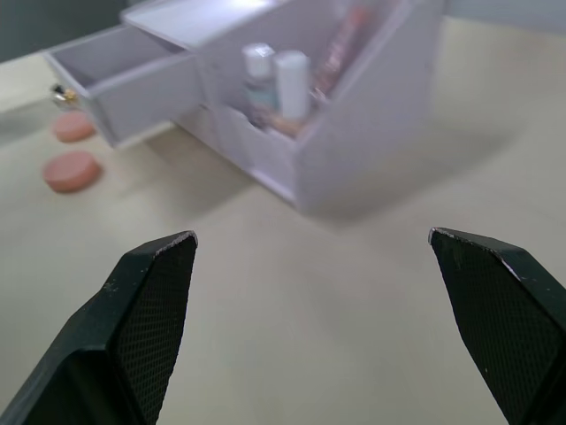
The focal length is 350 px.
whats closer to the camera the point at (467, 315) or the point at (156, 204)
the point at (467, 315)
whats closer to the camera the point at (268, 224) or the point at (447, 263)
the point at (447, 263)
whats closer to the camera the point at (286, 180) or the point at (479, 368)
the point at (479, 368)
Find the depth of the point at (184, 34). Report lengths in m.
0.30 m
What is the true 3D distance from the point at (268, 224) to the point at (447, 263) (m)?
0.21 m
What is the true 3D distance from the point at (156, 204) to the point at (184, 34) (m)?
0.16 m
